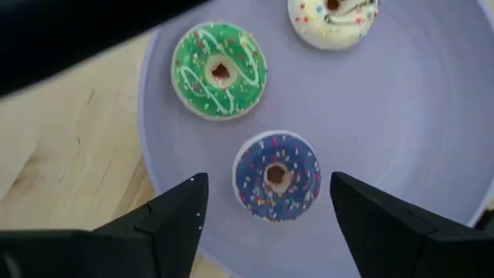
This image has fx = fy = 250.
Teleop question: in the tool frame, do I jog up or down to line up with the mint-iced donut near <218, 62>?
Up.
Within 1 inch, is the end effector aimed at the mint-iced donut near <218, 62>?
Nope.
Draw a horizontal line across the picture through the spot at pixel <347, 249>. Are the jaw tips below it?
Nope.
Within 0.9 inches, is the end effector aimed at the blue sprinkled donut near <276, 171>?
Yep.
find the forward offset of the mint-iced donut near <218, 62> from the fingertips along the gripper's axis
35 millimeters.
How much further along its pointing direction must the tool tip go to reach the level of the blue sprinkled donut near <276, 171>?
29 millimeters.
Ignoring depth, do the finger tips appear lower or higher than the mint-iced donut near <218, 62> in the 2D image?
Lower.
